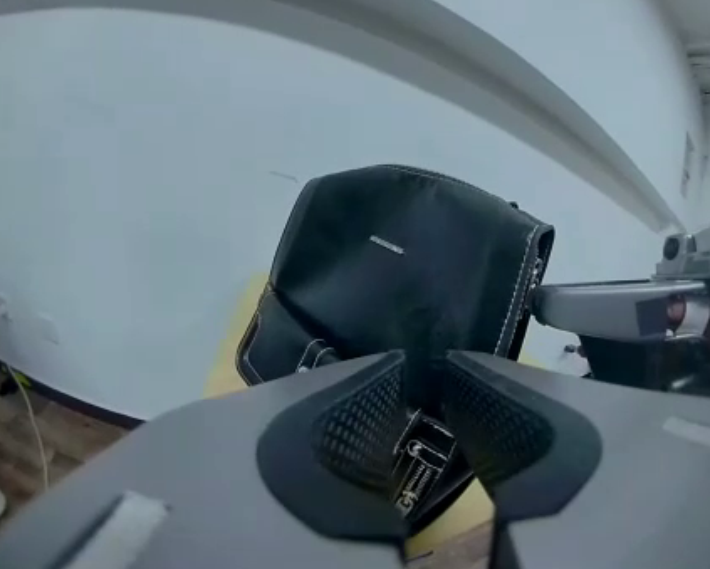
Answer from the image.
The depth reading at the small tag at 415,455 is 15.6 centimeters.
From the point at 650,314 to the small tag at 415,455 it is 16.8 centimeters.
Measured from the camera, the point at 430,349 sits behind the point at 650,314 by 9.3 centimeters.
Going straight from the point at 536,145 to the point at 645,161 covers 85.8 centimeters.
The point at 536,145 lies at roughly 65.6 centimeters from the camera.
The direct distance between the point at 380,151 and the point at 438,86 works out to 26.2 centimeters.
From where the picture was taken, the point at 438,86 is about 53.3 centimeters away.
